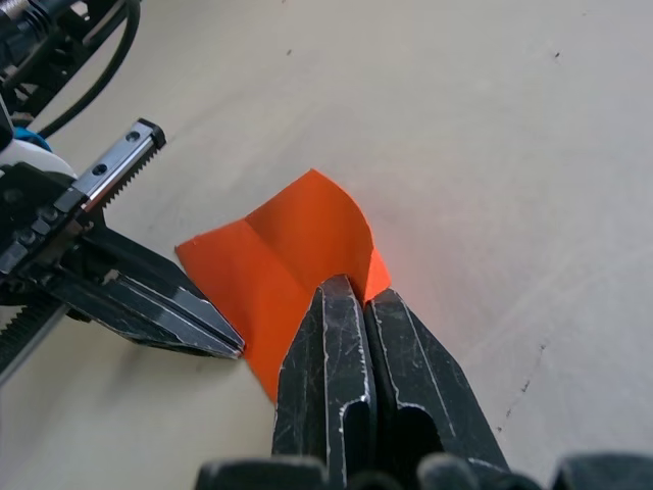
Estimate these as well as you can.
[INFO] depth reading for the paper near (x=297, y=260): 142 mm
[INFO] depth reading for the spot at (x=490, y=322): 111 mm
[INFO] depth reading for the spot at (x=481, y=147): 141 mm
